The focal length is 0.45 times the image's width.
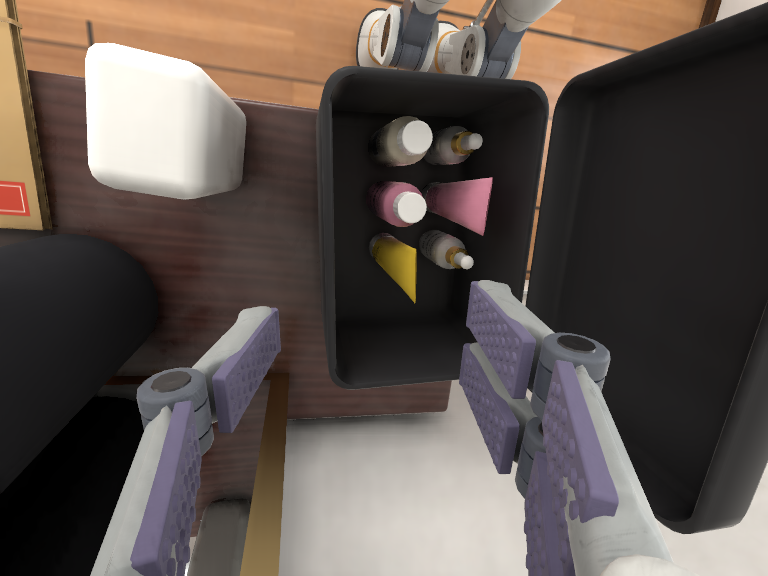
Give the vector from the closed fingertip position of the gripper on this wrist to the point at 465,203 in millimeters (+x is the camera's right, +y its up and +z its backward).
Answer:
(72, 92, -174)

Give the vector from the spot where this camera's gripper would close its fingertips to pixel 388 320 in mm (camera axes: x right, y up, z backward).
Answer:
(9, -16, -292)

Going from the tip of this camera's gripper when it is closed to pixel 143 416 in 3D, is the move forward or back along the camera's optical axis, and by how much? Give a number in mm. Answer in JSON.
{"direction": "back", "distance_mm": 42}

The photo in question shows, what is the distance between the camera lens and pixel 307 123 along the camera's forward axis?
1.165 ft

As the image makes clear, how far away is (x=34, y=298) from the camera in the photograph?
226 mm

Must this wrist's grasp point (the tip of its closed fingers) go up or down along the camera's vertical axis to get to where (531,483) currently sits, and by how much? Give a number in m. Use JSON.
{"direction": "down", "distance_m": 0.025}

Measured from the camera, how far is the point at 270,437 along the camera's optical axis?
0.331 metres

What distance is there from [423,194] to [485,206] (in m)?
0.113

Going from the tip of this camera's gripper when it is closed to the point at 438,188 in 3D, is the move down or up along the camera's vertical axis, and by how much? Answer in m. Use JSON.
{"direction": "up", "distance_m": 0.118}

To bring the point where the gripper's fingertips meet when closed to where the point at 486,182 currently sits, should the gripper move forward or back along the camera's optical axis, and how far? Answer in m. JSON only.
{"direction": "forward", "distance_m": 0.152}

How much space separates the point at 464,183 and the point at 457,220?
31mm

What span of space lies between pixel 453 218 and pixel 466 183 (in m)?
0.033

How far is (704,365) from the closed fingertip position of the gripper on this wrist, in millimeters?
176

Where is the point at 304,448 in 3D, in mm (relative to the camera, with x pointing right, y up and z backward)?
(-94, -190, -432)

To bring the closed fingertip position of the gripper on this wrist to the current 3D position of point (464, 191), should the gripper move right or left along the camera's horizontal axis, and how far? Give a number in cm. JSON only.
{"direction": "right", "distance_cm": 7.2}

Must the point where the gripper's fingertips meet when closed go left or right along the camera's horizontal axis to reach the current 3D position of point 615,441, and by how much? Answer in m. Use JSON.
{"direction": "right", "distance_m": 0.043}

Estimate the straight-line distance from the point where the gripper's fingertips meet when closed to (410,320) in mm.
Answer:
296

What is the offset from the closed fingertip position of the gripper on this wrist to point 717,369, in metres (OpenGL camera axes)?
(0.167, -0.018, -0.049)

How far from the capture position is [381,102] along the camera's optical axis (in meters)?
0.306

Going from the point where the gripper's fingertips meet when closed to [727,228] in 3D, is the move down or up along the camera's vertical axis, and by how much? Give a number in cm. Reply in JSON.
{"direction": "up", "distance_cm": 5.0}
